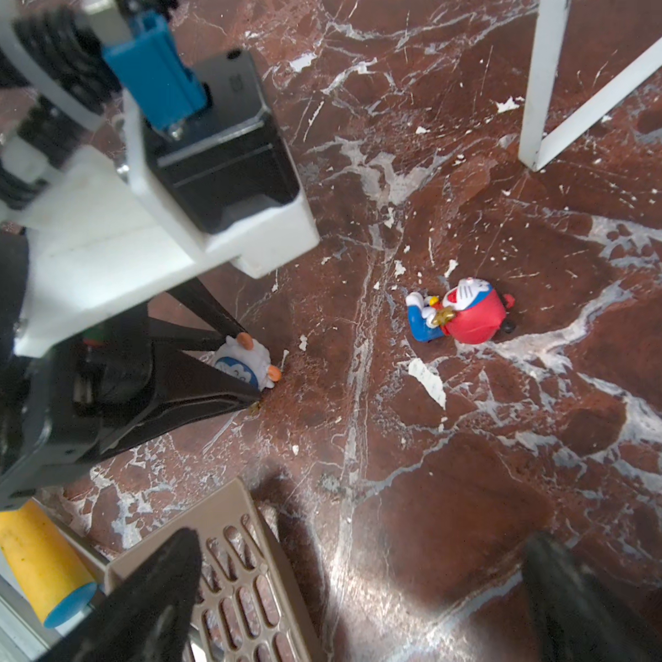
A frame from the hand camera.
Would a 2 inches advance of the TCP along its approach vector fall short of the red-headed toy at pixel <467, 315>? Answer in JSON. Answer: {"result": true}
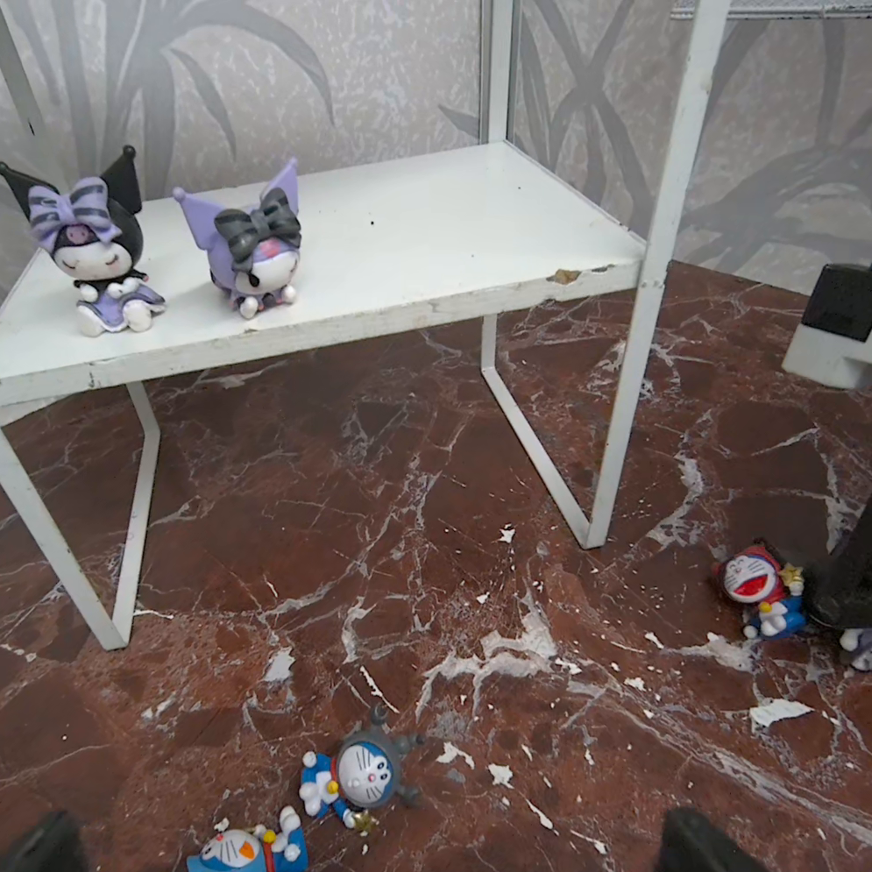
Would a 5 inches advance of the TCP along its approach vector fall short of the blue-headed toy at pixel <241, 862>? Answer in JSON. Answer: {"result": false}
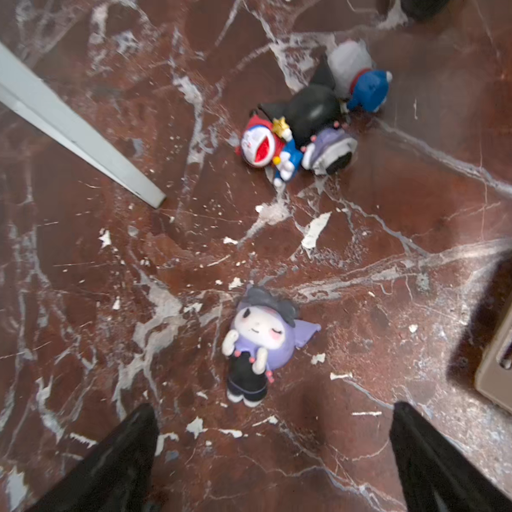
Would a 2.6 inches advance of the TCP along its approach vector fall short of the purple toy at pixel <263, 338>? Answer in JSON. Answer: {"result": false}
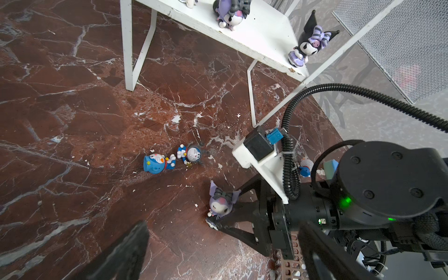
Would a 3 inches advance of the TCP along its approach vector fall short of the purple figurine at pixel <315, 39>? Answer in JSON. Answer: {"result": true}
